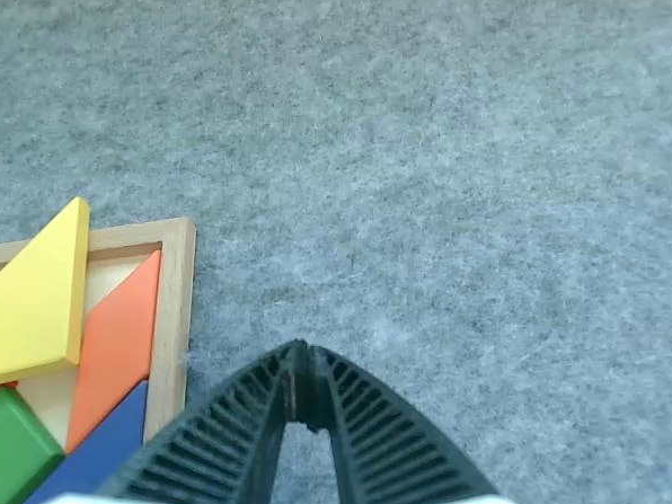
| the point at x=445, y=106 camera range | 21.8 cm |
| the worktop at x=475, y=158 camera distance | 20.3 cm |
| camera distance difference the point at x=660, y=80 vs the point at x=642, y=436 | 6.1 cm |
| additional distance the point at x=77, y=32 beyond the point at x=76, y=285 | 9.4 cm |
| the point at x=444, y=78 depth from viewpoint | 22.6 cm |
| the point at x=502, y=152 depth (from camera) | 20.3 cm |
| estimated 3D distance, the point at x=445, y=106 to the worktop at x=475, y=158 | 3.0 cm |
